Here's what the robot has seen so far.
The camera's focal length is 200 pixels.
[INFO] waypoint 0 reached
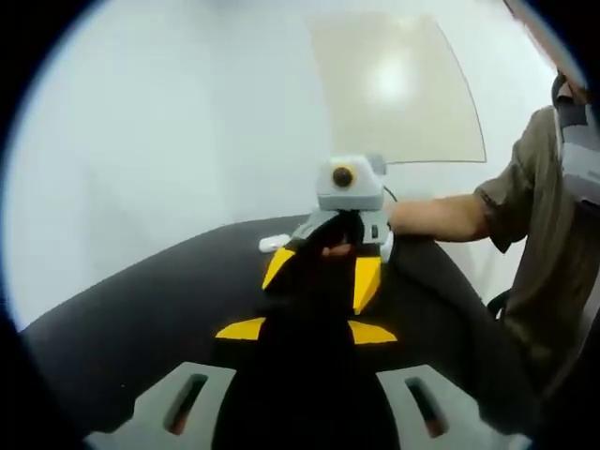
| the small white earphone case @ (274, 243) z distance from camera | 337mm |
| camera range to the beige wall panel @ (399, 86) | 502mm |
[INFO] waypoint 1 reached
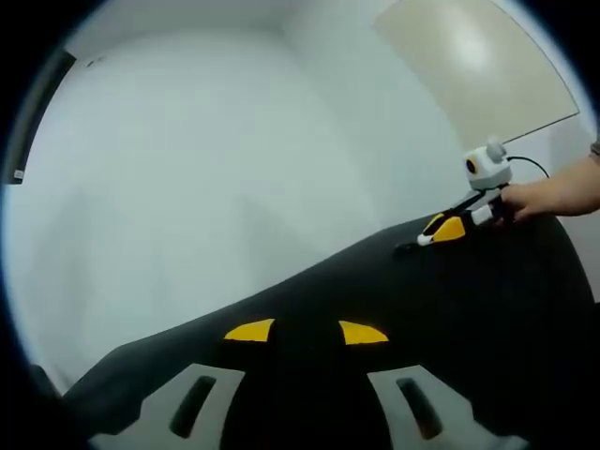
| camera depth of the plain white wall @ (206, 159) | 592mm |
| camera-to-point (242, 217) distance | 632mm |
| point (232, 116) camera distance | 661mm |
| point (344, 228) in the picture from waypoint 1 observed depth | 827mm |
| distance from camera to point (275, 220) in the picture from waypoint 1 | 689mm |
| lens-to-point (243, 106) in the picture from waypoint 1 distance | 691mm |
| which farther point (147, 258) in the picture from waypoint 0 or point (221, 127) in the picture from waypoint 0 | point (221, 127) in the picture from waypoint 0 |
